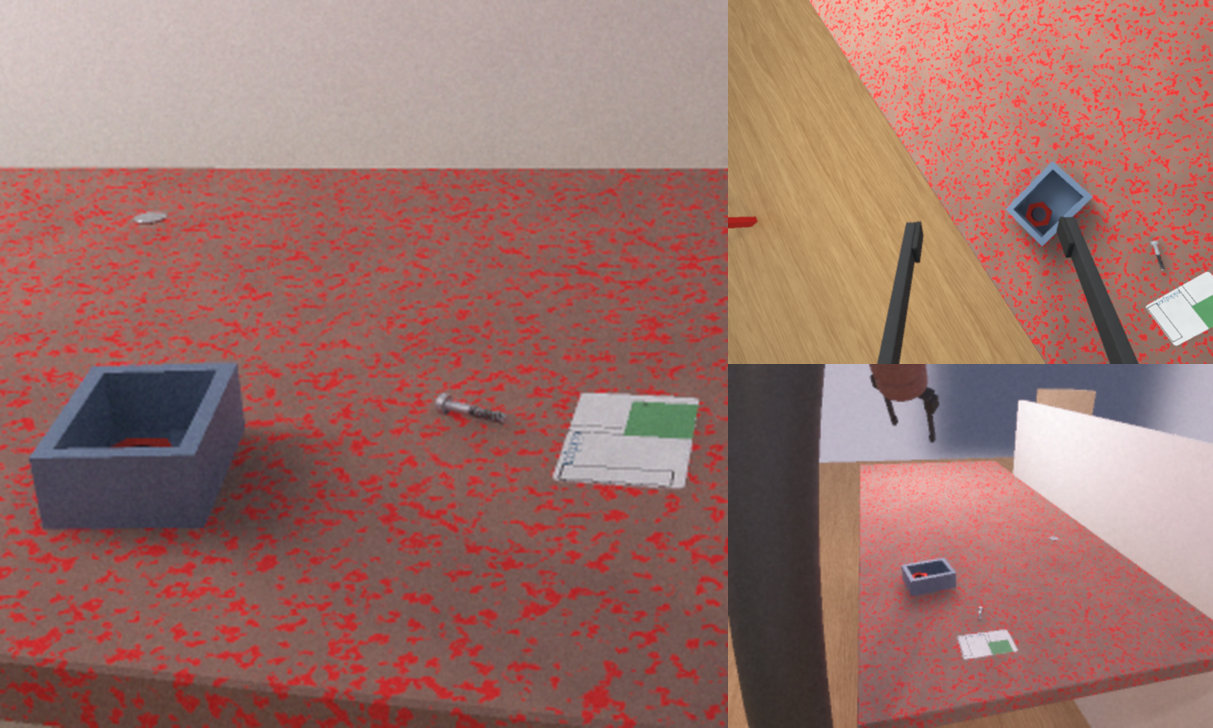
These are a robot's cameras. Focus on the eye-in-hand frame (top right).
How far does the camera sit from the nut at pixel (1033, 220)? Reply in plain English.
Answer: 0.403 m, roughly.
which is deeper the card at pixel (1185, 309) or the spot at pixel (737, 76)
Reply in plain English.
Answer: The spot at pixel (737, 76), I'd say.
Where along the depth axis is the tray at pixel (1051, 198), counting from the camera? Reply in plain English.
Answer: 0.415 m.
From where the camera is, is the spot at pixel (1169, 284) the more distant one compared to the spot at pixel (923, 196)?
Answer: no
